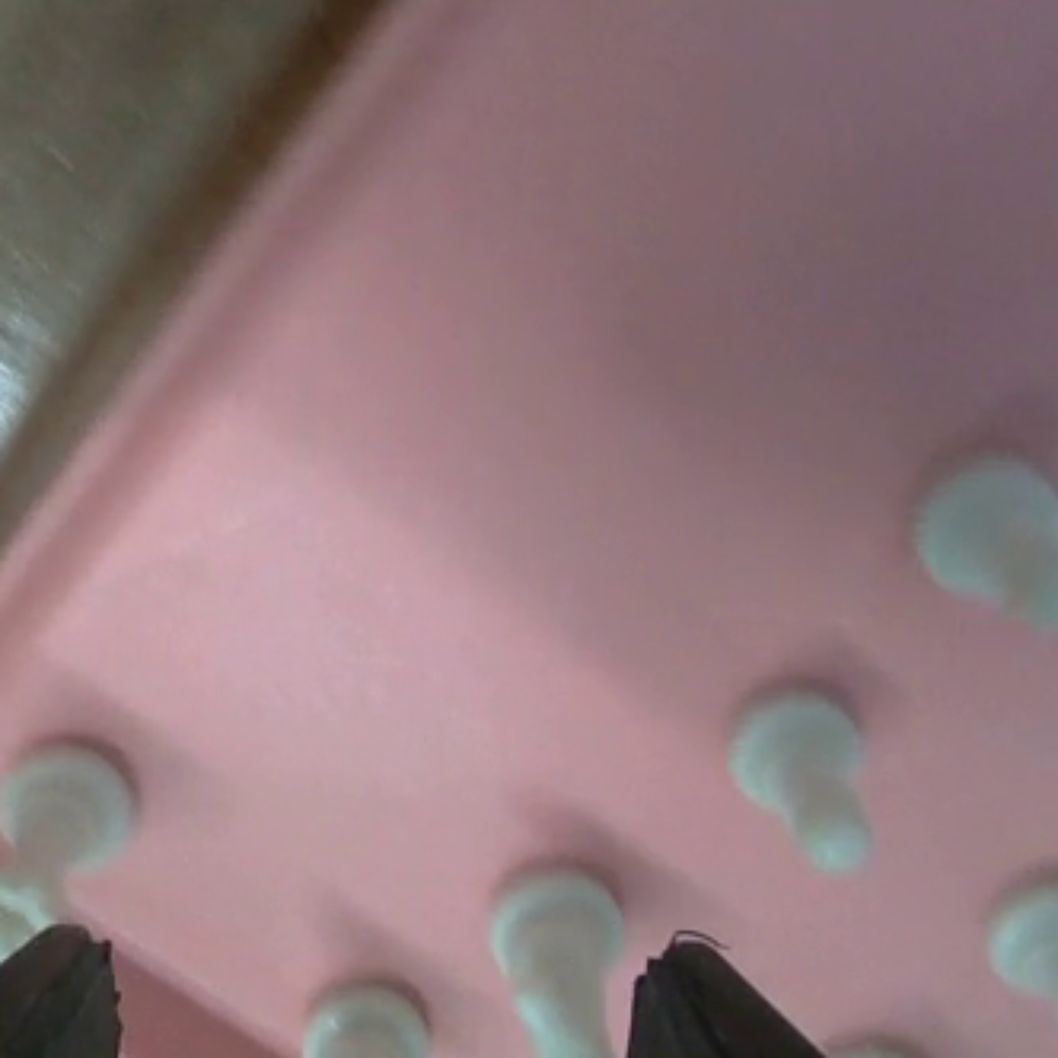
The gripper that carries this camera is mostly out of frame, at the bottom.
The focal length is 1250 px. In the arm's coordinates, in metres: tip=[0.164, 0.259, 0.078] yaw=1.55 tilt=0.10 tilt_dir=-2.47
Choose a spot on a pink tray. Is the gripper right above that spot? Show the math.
Pink tray: pixel (804, 151)
Spot straight below the gripper: (422, 651)
Offset right in the image ≈ 0.039 m
Offset up in the image ≈ 0.059 m
Image right, in the arm's axes = (cos(yaw), sin(yaw)) = (cos(1.55), sin(1.55)) = (0.021, 1.000)
Image up, in the arm's axes = (-sin(yaw), cos(yaw)) = (-1.000, 0.021)
Move = offset right * image right + offset up * image up = 0.039 * (0.021, 1.000) + 0.059 * (-1.000, 0.021) = (-0.058, 0.040) m
New position = tip + move = (0.164, 0.259) + (-0.058, 0.040) = (0.106, 0.299) m
Distance to move = sqrt((-0.058)^2 + 0.040^2) = 0.070 m
Lined up (within 0.02 m)? 0.070 >= 0.02, so no
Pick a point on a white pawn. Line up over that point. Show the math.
White pawn: pixel (556, 925)
Spot straight below the gripper: (422, 651)
Offset right in the image ≈ 0.019 m
Offset up in the image ≈ -0.038 m
Image right, in the arm's axes = (cos(yaw), sin(yaw)) = (cos(1.55), sin(1.55)) = (0.021, 1.000)
Image up, in the arm's axes = (-sin(yaw), cos(yaw)) = (-1.000, 0.021)
Move = offset right * image right + offset up * image up = 0.019 * (0.021, 1.000) + (-0.038) * (-1.000, 0.021) = (0.038, 0.018) m
New position = tip + move = (0.164, 0.259) + (0.038, 0.018) = (0.202, 0.277) m
Distance to move = sqrt(0.038^2 + 0.018^2) = 0.042 m
Lined up to begin with (within 0.02 m)? 0.042 >= 0.02, so no
